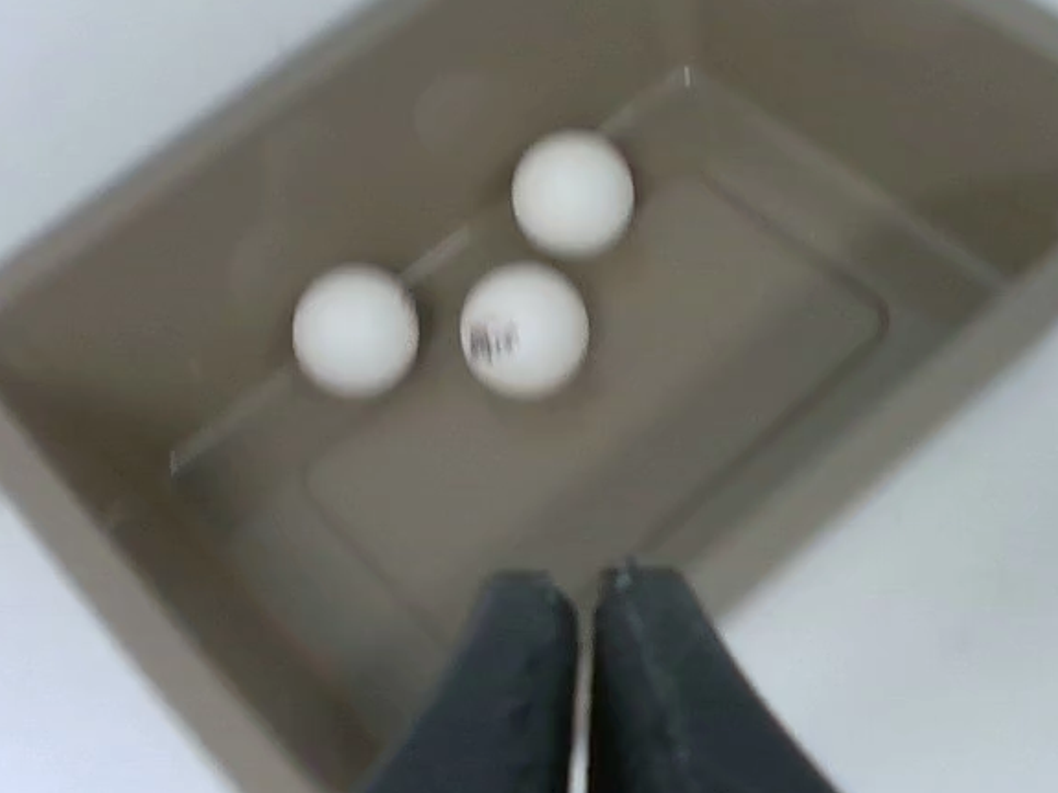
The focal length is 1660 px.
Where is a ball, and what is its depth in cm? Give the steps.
Pixel: (525, 311)
Opposite edges: (525, 264), (525, 398)
Span in pixels = 398 - 264 = 134 px
True span ≈ 4.1 cm
Distance = focal length * true span / span in pixels = 1660 * 4.1 / 134 = 50.8 cm
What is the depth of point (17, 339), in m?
0.468
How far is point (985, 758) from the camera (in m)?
0.440
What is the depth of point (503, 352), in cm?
50.1
